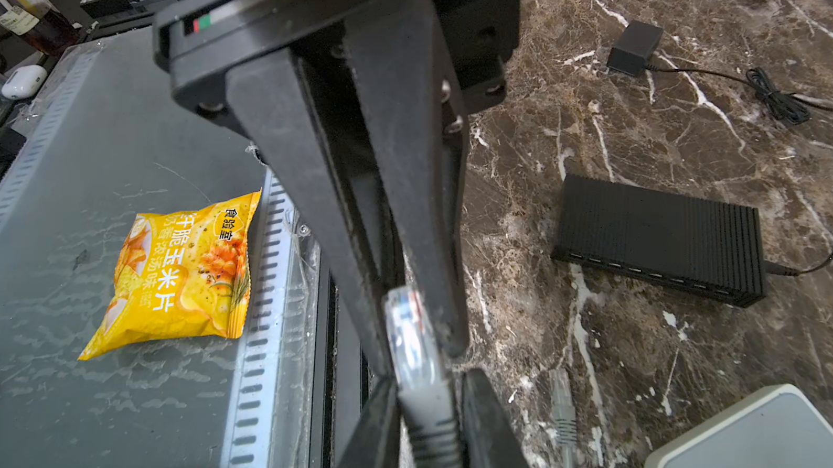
Hey, how wide's the switch @ [659, 239]? Answer in a sentence.
It's about 7.0 centimetres across.
Compute the depth of the grey boot @ [433, 421] in camera coordinates. Answer in a sentence.
It's roughly 8.2 centimetres from the lens.
How far does the camera sit from the white square box @ [768, 448]? Tell me briefly.
About 20.5 centimetres.
